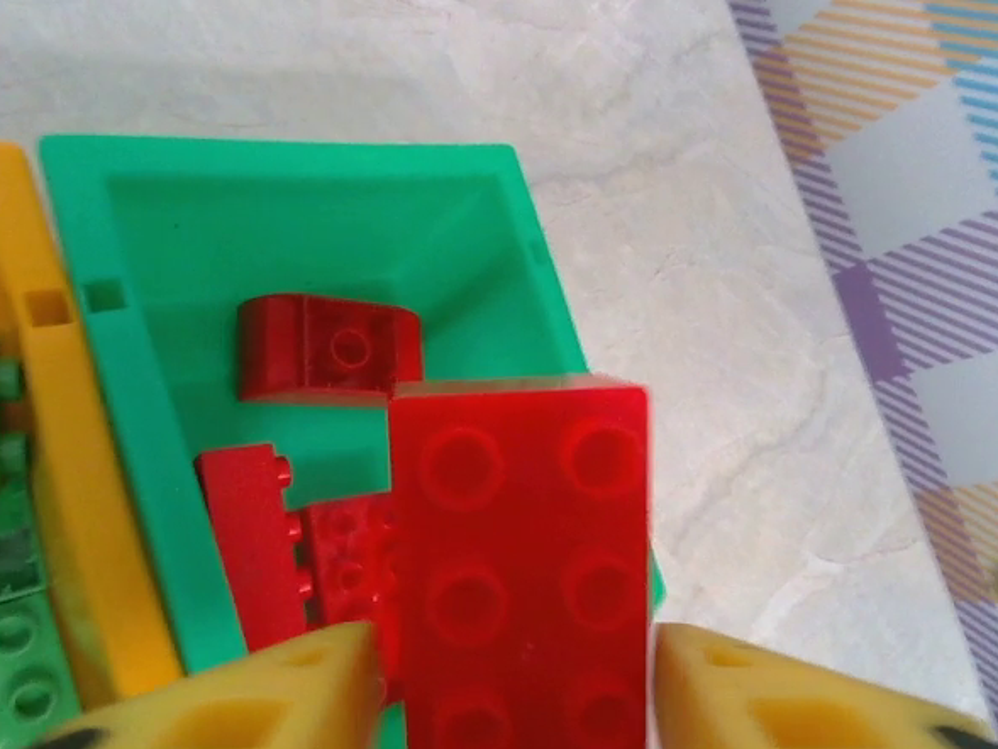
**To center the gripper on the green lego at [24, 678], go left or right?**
Left

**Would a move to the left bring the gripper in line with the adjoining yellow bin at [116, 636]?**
Yes

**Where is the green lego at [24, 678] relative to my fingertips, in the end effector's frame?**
Left 11.3 centimetres, down 5.1 centimetres, forward 4.2 centimetres

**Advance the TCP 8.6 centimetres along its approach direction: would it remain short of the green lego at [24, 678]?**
No

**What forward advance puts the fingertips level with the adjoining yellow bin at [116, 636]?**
About 2.1 centimetres

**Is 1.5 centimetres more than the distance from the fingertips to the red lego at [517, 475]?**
No

